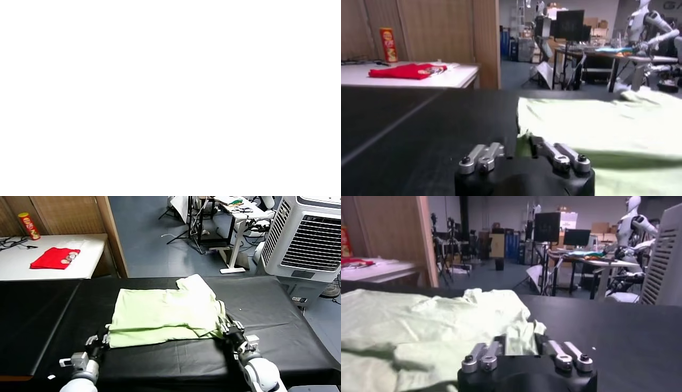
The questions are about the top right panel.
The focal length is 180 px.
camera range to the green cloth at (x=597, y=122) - 35 cm
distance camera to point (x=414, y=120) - 38 cm
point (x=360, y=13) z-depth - 136 cm
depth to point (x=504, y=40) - 761 cm
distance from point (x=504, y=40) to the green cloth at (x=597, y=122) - 772 cm
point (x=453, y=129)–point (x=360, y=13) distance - 164 cm
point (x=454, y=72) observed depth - 87 cm
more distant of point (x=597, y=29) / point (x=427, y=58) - Point (x=597, y=29)
